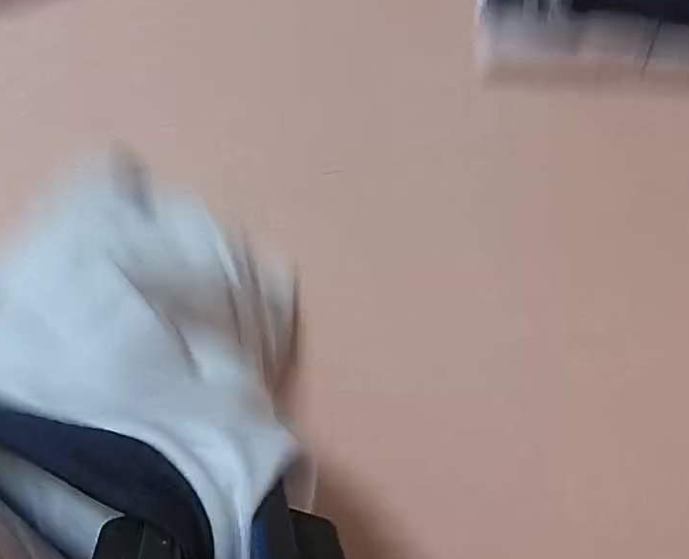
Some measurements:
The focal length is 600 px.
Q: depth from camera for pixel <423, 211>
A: 32.2 cm
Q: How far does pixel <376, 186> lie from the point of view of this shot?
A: 33.9 cm
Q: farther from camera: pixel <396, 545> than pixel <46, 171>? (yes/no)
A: No
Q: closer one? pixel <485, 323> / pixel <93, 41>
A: Pixel <485, 323>
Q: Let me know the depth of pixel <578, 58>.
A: 38.4 cm
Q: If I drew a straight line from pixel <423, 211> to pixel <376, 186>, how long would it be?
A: 3.4 cm
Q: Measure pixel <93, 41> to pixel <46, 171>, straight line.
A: 23.7 cm
